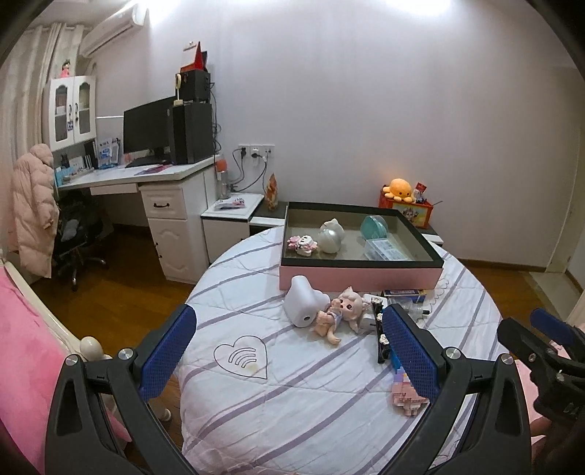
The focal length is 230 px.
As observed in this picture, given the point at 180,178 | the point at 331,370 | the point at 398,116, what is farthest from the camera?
the point at 398,116

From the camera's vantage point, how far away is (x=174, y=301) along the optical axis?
1.234m

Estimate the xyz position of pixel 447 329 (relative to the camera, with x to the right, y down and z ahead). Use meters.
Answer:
(0.247, 0.137, 0.261)

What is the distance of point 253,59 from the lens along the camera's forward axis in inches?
43.50

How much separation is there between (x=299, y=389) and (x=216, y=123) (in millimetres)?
1588

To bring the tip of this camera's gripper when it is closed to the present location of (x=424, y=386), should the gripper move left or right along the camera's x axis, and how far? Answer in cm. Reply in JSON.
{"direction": "right", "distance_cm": 5.2}

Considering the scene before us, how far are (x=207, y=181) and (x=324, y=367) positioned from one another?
1311 millimetres

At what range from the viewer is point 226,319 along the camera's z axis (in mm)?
289

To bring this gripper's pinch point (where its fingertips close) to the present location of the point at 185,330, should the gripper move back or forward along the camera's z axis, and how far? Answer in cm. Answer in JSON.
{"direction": "back", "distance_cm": 3.7}

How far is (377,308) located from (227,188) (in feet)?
4.533

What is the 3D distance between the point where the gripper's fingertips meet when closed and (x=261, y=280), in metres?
0.243

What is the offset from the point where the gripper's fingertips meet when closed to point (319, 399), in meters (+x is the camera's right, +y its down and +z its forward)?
(0.035, 0.134, 0.063)

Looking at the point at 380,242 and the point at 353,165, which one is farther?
the point at 353,165

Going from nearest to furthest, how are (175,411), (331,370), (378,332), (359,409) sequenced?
(359,409) → (331,370) → (378,332) → (175,411)

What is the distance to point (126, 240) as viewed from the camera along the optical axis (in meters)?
1.805

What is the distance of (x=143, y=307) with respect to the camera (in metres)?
1.154

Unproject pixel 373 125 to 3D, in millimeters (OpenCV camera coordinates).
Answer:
(558, -738, 1235)

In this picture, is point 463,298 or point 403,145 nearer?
point 463,298

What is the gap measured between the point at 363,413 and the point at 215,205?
4.473 feet

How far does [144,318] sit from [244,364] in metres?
1.212

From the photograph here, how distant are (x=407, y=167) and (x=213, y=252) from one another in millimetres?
1422

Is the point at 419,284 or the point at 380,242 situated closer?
the point at 419,284

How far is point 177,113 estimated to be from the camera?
102.2 centimetres

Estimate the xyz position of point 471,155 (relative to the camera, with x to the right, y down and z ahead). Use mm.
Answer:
(1376, -635, 1161)

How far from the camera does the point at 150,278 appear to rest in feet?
4.584

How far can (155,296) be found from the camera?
49.20 inches

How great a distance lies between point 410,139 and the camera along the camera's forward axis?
1.231m
